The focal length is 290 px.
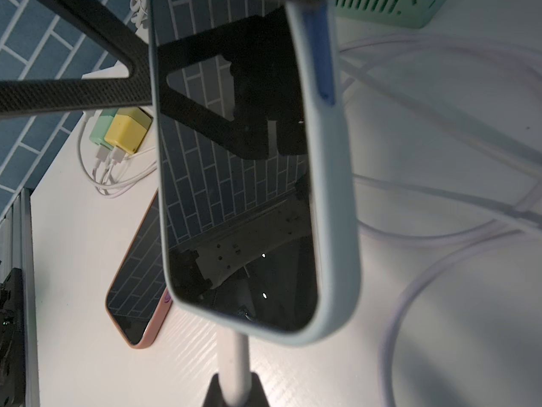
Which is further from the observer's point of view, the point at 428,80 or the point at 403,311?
the point at 428,80

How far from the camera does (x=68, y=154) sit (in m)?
0.430

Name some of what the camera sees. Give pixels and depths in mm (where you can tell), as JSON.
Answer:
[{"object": "white charging cable", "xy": [238, 361]}, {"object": "phone", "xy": [235, 202]}, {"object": "table", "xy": [124, 398], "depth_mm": 197}]

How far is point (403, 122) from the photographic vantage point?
17.6cm

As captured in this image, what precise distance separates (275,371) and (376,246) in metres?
0.081

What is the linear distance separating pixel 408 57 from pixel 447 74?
0.026 metres

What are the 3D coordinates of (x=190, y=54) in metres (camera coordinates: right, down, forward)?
(-0.024, -0.041, 0.084)

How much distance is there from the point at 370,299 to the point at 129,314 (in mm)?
182

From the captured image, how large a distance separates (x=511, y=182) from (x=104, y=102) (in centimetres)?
16.9

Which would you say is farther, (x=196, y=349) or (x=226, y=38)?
(x=196, y=349)

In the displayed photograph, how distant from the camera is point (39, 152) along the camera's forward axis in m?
0.471

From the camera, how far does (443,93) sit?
0.171 m

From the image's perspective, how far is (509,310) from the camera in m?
0.125

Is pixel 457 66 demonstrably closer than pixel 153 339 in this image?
Yes

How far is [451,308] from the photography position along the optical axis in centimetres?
13.2

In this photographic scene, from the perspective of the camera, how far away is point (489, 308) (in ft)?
0.418

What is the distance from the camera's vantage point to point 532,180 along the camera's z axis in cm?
13.9

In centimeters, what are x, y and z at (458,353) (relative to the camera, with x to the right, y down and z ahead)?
(7.3, 5.6, 12.6)
